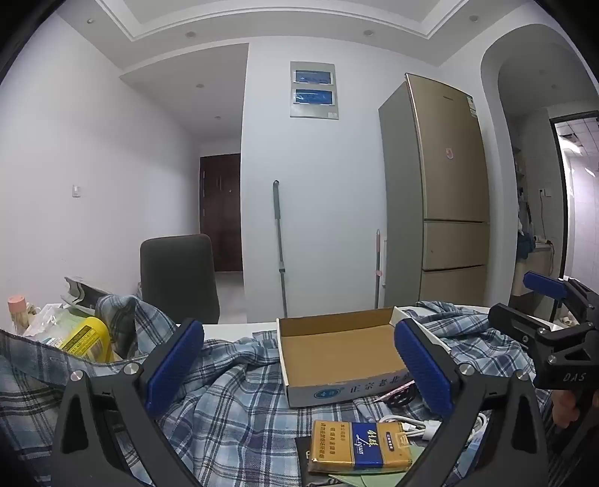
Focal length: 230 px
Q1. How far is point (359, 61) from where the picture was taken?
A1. 1.3 m

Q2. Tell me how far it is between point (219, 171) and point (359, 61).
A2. 3.2 m

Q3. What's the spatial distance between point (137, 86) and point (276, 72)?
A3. 1.6 m

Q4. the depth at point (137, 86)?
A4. 1.4 m

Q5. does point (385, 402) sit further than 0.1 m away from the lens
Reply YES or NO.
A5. YES

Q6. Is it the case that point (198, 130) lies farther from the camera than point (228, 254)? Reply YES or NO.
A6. NO

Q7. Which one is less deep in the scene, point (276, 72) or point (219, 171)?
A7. point (276, 72)

